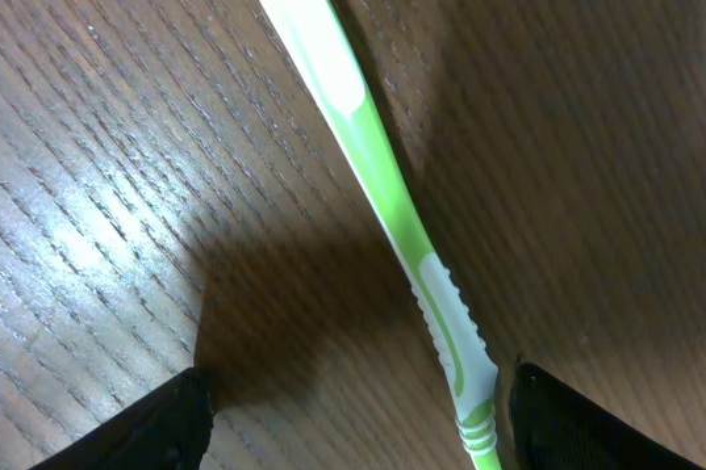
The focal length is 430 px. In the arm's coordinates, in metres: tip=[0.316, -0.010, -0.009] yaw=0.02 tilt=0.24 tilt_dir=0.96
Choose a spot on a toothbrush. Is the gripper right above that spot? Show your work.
Toothbrush: at (305, 24)
Spot straight below the gripper: (344, 375)
Error right in the picture ≈ -0.008 m
Error up in the picture ≈ 0.074 m
Picture right, in the arm's axes = (cos(yaw), sin(yaw)) = (cos(0.02), sin(0.02)) = (1.000, 0.020)
Picture up, in the arm's axes = (-sin(yaw), cos(yaw)) = (-0.020, 1.000)
Move = error right * picture right + error up * picture up = -0.008 * (1.000, 0.020) + 0.074 * (-0.020, 1.000) = (-0.009, 0.074) m
New position = tip + move = (0.316, -0.010) + (-0.009, 0.074) = (0.307, 0.064) m
Distance to move = sqrt((-0.009)^2 + 0.074^2) = 0.075 m
Lined up (within 0.02 m)? 0.075 >= 0.02, so no
